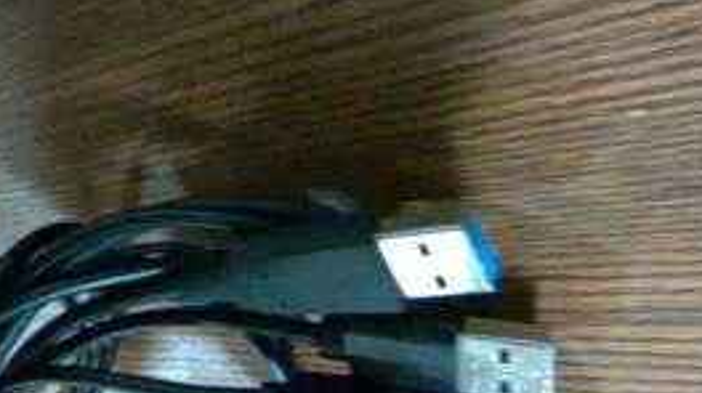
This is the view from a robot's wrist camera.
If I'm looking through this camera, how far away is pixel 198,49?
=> 13.9 centimetres
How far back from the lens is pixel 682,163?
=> 11.3 centimetres
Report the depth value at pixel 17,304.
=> 14.9 centimetres
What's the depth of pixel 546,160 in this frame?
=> 12.1 centimetres
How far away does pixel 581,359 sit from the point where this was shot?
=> 13.3 centimetres
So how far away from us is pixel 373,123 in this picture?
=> 13.1 centimetres
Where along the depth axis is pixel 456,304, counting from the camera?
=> 13.4 centimetres
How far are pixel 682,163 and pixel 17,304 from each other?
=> 10.9 centimetres
